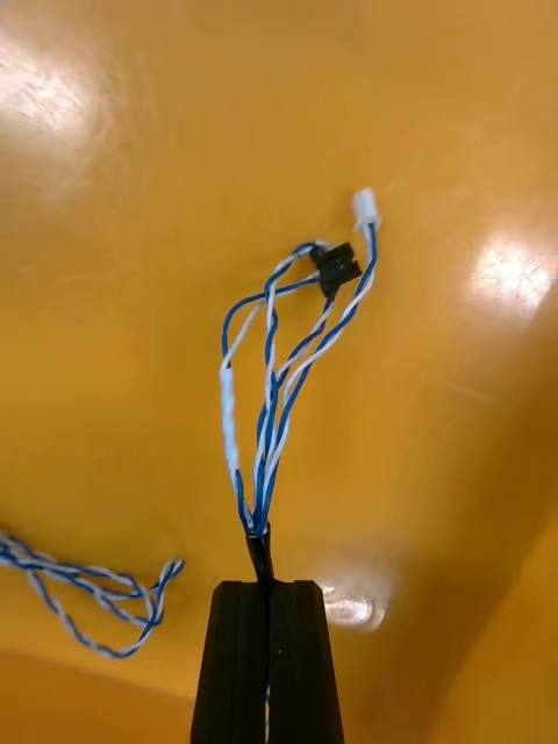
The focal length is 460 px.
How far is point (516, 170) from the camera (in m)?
0.112
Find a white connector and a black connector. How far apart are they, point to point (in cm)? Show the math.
White connector: at (364, 209), depth ≈ 11.4 cm
Black connector: at (336, 267), depth ≈ 11.4 cm
Difference across the image ≈ 1.6 cm
Depth difference = 11.4 - 11.4 = 0.0 cm
Distance = sqrt(difference across the image^2 + depth difference^2) = sqrt(1.6^2 + 0.0^2) = 1.6 cm
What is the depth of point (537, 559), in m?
0.139
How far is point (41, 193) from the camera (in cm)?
11.4
